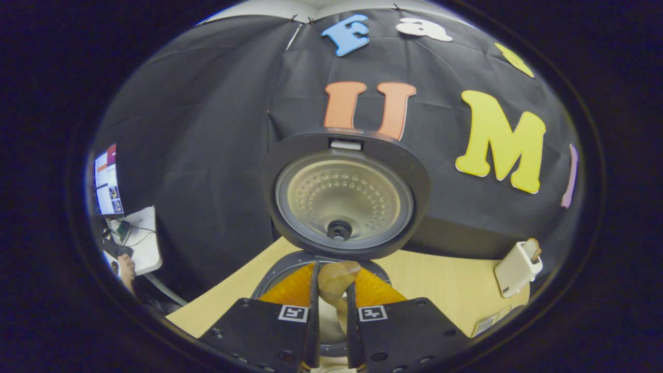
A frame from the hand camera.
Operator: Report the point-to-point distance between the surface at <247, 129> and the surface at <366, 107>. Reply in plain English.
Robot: I'd say 54.8 cm.
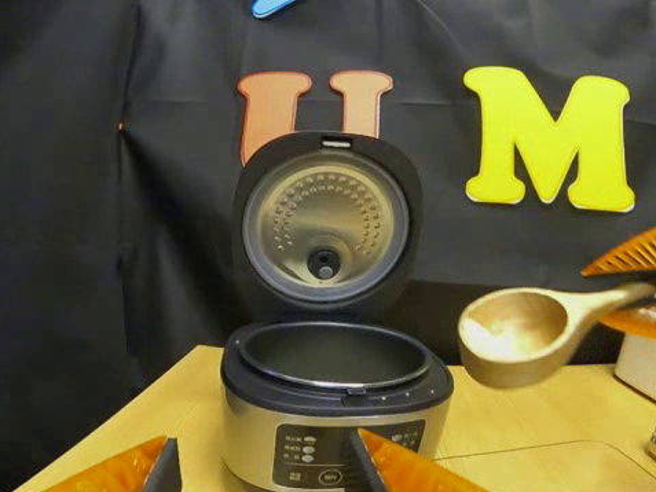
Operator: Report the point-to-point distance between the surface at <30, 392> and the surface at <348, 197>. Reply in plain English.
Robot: I'd say 76.2 cm.
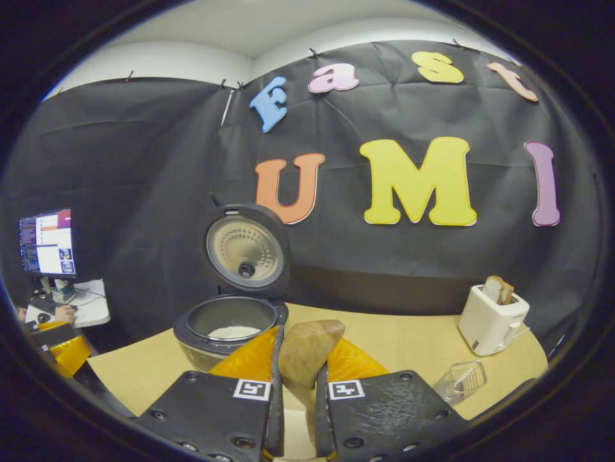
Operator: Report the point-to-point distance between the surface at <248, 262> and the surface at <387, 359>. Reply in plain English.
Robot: I'd say 44.7 cm.
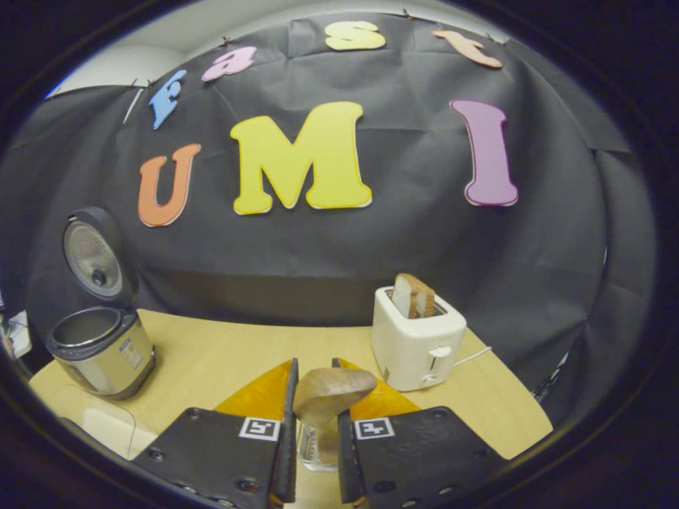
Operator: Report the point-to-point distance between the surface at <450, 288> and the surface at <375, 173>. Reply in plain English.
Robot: I'd say 34.9 cm.
